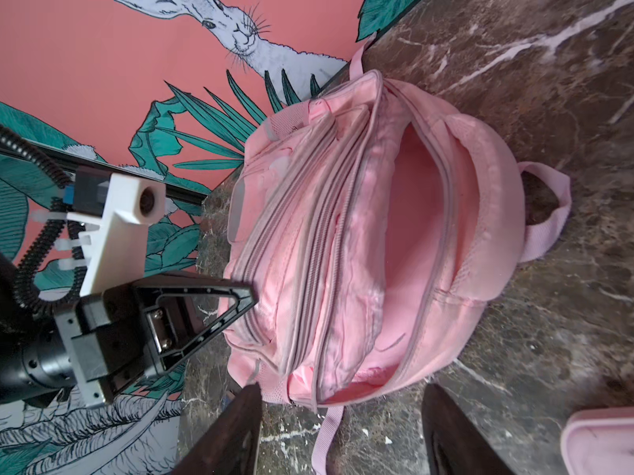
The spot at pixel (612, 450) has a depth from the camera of 12.1 centimeters.
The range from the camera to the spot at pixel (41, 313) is 21.0 centimeters.
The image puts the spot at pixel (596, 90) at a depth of 17.5 centimeters.
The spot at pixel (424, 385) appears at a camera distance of 23.1 centimeters.
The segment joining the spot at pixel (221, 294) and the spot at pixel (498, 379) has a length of 21.7 centimeters.
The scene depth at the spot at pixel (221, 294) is 20.3 centimeters.
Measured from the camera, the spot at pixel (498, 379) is 18.8 centimeters away.
